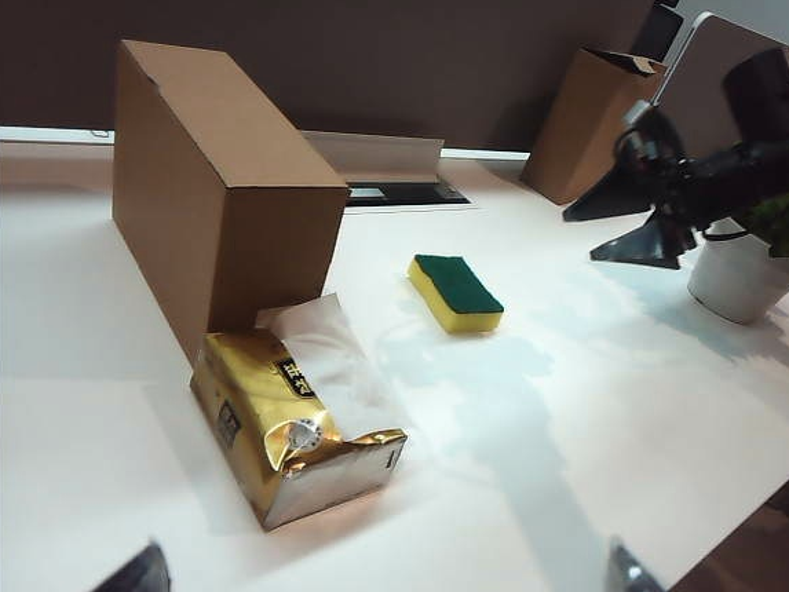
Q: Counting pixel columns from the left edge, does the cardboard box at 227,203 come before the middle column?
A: yes
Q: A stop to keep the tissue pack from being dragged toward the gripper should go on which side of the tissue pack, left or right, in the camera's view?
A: right
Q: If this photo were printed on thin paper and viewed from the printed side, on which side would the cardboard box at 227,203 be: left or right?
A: left
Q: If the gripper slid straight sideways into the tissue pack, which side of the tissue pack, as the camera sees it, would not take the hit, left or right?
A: left
